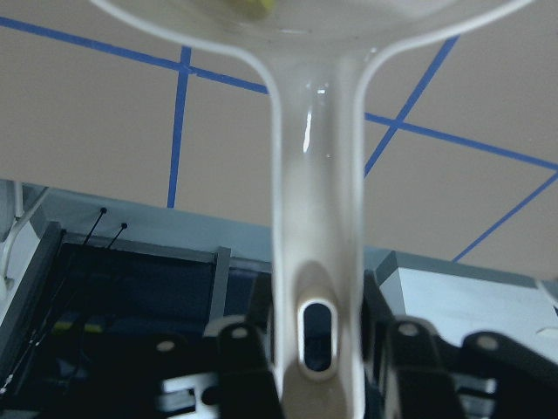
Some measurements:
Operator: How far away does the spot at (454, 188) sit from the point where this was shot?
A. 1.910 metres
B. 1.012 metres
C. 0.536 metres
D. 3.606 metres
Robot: C. 0.536 metres
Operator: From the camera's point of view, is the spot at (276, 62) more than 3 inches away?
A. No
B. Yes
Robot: B. Yes
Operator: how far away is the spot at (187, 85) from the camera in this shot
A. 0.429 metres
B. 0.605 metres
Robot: A. 0.429 metres
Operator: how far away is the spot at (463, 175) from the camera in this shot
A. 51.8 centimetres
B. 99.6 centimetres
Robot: A. 51.8 centimetres
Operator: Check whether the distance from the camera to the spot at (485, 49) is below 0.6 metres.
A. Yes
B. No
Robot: A. Yes
